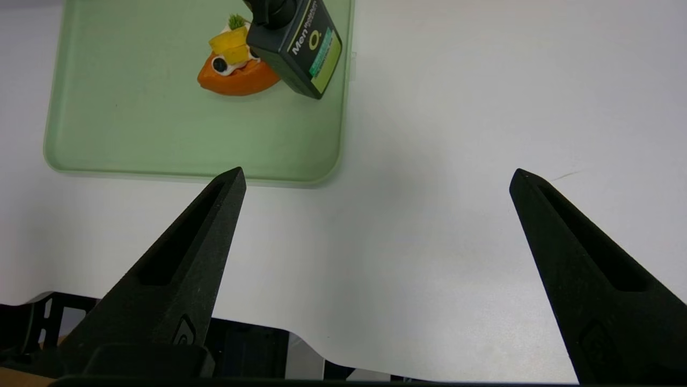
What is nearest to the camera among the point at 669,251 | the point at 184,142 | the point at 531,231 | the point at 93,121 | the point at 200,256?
the point at 200,256

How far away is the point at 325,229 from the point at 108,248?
10.36 inches

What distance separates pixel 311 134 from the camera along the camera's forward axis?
35.5cm

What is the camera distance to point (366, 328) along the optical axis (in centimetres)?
32.3

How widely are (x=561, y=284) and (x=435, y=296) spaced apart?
0.235 m

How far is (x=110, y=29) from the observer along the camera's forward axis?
432 millimetres

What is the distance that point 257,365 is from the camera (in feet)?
1.489

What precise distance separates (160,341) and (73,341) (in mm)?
14

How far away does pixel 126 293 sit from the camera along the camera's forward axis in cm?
7.1

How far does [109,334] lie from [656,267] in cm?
36.2

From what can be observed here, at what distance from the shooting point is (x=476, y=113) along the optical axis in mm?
321

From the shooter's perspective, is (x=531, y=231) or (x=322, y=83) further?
(x=322, y=83)

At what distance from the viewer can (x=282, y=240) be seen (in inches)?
13.86

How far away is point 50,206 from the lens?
0.428 metres

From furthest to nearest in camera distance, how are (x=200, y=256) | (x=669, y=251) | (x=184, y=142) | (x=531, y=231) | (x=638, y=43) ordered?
(x=184, y=142), (x=638, y=43), (x=669, y=251), (x=531, y=231), (x=200, y=256)

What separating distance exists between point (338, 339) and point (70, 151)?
1.303 feet

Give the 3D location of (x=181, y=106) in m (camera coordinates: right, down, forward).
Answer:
(-0.188, -0.102, 0.395)

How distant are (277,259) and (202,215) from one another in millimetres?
264

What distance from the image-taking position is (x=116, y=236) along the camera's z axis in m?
0.400

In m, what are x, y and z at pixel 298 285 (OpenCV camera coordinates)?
(-0.047, 0.088, 0.343)

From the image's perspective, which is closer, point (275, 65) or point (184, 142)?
point (275, 65)

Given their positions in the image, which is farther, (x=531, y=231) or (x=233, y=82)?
(x=233, y=82)

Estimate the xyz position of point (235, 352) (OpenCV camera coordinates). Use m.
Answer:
(-0.148, 0.208, 0.463)
